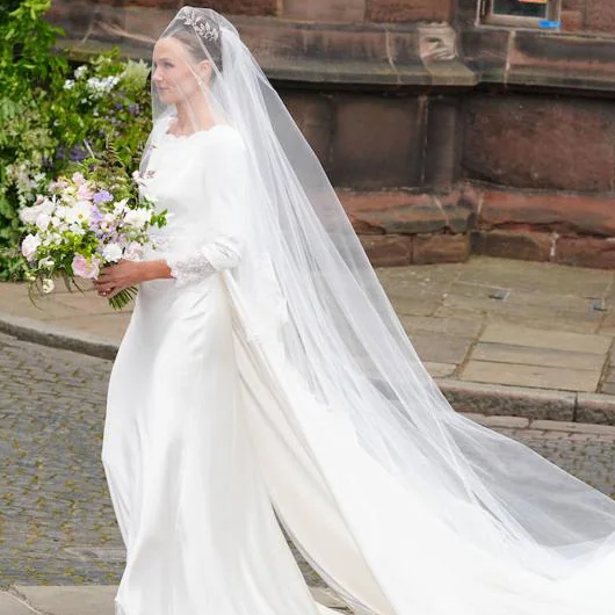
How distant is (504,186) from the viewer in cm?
2653

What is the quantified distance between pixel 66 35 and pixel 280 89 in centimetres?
166

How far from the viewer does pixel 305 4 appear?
24.8 metres

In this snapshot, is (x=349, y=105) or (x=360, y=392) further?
(x=349, y=105)

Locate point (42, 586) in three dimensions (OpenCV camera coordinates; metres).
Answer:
(-0.92, 0.97, 12.29)

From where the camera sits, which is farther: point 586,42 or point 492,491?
point 586,42

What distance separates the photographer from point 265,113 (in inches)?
454

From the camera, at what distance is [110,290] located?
11.1 metres

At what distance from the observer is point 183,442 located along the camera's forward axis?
1098cm

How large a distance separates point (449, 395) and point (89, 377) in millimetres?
1989

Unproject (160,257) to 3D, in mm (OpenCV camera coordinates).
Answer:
(-463, -159, 11182)

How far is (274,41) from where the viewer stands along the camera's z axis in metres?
24.8

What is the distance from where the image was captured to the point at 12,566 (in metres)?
13.0

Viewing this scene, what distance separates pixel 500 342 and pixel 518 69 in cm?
529

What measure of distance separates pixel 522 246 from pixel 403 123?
154cm

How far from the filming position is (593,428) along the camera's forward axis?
1851cm

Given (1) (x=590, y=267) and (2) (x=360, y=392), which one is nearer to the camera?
(2) (x=360, y=392)

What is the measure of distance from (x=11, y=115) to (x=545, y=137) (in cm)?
451

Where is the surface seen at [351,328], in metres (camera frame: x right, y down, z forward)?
(0.15, 0.07, 11.98)

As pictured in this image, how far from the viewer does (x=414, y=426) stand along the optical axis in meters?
11.9

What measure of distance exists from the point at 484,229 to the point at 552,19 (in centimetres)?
168
